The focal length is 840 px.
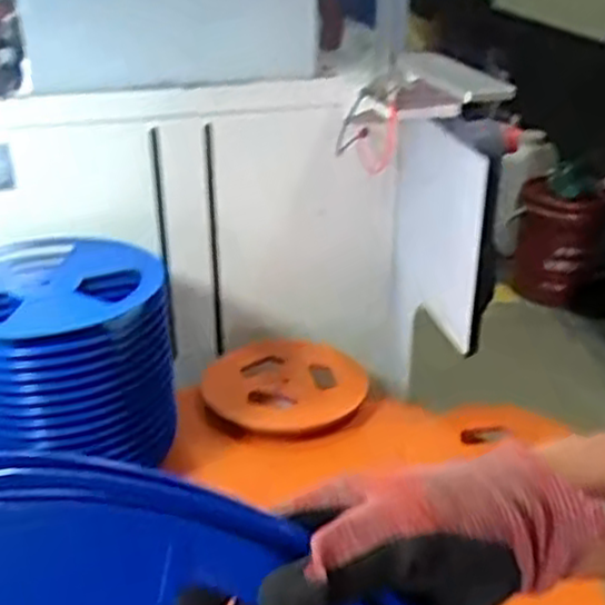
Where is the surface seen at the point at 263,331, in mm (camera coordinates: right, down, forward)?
(-84, 63, 1790)

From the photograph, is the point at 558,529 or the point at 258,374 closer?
the point at 558,529

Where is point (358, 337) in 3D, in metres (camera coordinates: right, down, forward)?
(0.124, 0.078, 1.869)

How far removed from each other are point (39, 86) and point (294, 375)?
0.614 metres

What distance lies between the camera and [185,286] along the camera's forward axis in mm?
1646

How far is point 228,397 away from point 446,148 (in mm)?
591

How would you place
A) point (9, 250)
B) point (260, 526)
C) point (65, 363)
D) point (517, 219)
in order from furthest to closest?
1. point (517, 219)
2. point (9, 250)
3. point (65, 363)
4. point (260, 526)

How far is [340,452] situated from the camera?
133.5 cm

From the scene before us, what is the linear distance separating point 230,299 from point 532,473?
1.399m

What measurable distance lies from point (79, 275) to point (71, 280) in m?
0.016

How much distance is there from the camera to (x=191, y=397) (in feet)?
4.461

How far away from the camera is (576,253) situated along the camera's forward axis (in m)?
2.716

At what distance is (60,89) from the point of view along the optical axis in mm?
1332

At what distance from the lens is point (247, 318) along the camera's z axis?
5.788 feet

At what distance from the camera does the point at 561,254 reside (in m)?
2.714

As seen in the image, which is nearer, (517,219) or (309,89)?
(309,89)

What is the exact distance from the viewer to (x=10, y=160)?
1.339m

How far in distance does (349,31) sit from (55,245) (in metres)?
0.821

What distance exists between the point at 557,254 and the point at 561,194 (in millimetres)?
196

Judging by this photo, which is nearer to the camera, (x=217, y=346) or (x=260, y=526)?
(x=260, y=526)

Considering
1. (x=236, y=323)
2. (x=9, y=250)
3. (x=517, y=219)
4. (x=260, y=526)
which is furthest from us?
(x=517, y=219)

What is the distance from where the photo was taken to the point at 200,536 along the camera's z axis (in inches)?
12.72

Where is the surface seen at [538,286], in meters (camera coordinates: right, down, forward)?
(0.754, -0.050, 2.716)
